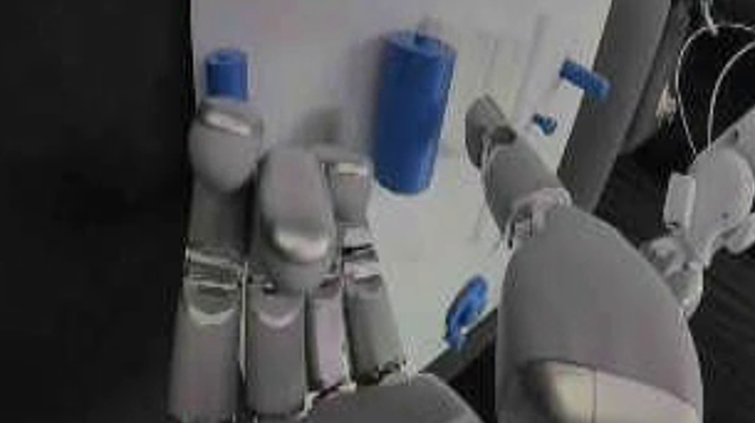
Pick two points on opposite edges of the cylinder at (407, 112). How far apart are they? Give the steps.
Actual span ≈ 3.2 cm
Endpoints: (375, 109), (444, 116)
Span in the image = sqrt((444 - 375)^2 + (116 - 109)^2) = 69 px
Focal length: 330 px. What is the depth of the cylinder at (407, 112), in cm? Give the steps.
Depth = focal length * actual span / span in the image = 330 * 3.2 / 69 = 15.3 cm
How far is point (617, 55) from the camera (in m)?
0.39
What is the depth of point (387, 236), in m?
0.22
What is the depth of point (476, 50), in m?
0.20
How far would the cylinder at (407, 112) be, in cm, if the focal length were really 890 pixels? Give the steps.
Depth = focal length * actual span / span in the image = 890 * 3.2 / 69 = 41.3 cm
